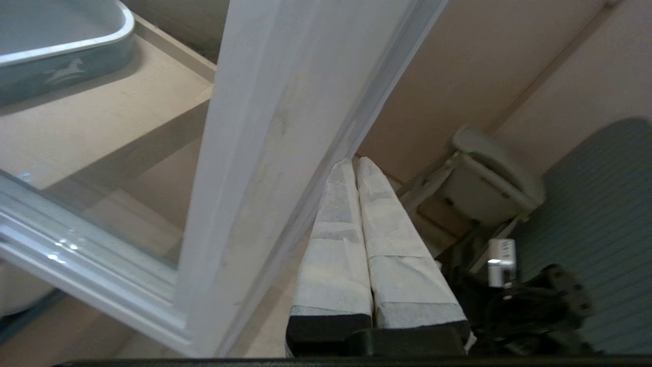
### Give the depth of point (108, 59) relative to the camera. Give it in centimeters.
Around 53.8 centimeters

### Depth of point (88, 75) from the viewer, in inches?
Around 20.5 inches

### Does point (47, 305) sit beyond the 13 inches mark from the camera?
Yes

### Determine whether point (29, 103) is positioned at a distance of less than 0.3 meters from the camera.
No

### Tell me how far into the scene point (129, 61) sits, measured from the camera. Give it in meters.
Around 0.587 meters

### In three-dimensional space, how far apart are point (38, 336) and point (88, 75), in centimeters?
Around 56.8 centimeters

